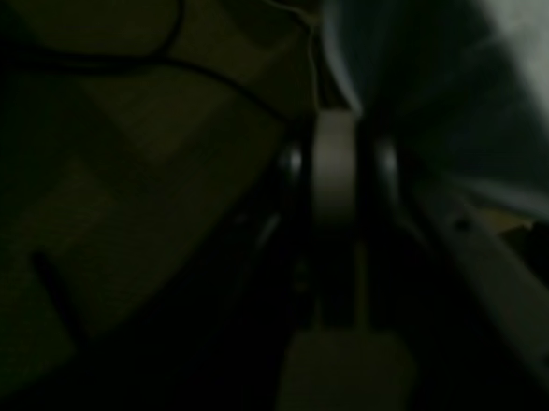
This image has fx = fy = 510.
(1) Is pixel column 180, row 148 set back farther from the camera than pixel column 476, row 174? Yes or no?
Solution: yes
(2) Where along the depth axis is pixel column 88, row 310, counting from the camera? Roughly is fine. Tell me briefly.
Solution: Approximately 744 mm.
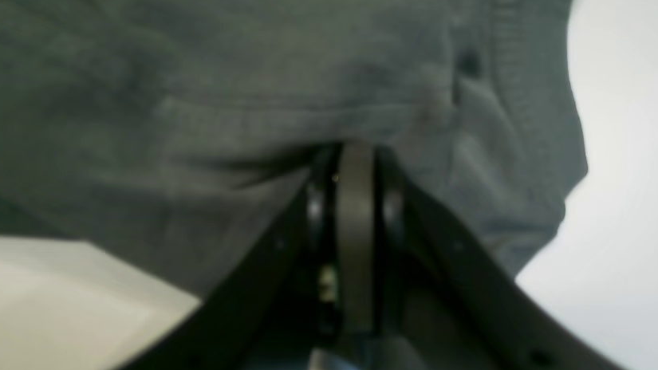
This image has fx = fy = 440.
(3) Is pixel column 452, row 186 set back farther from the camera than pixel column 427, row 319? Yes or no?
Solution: yes
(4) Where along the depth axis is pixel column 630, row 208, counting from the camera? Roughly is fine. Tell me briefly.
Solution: Approximately 137 mm.
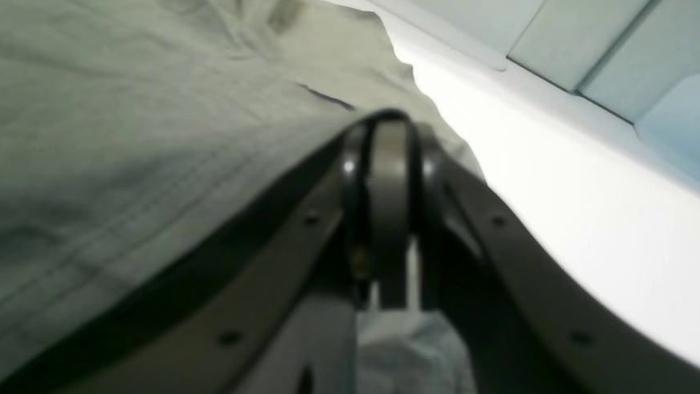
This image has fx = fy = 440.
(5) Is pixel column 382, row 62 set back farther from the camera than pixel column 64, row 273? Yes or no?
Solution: yes
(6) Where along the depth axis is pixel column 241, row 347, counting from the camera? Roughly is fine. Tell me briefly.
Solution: Approximately 58 mm.
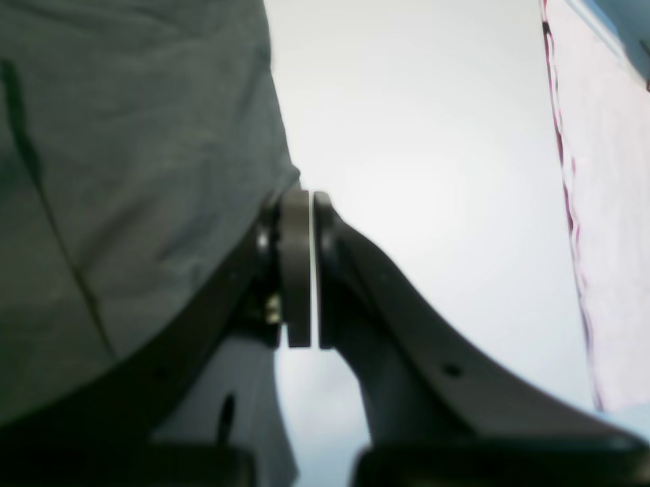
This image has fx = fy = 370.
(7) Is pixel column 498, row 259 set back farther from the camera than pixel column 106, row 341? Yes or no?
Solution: yes
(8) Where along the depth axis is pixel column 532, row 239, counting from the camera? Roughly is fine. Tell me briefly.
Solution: Approximately 367 mm.
